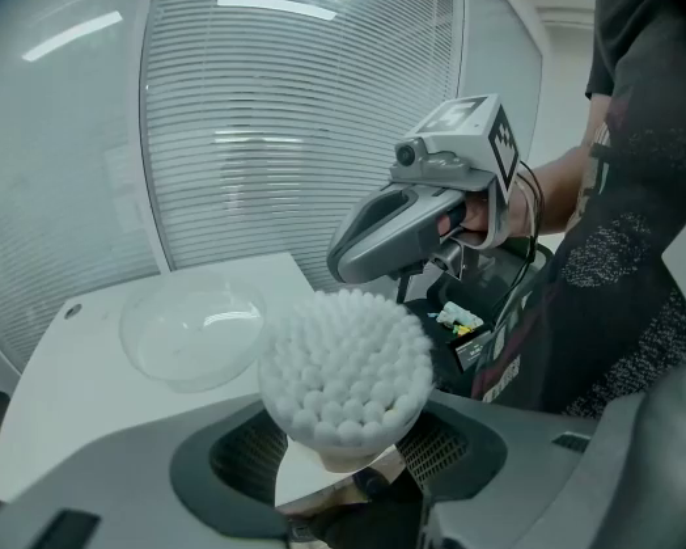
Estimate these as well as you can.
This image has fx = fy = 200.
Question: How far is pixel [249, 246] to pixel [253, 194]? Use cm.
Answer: 16.3 cm.

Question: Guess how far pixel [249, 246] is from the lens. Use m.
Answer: 0.595 m.

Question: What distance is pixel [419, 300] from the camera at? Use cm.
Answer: 105.5 cm.

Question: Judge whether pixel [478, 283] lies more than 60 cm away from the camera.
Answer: Yes.

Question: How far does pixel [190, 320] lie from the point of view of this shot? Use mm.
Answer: 336 mm.

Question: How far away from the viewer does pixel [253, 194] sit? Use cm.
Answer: 53.2 cm.

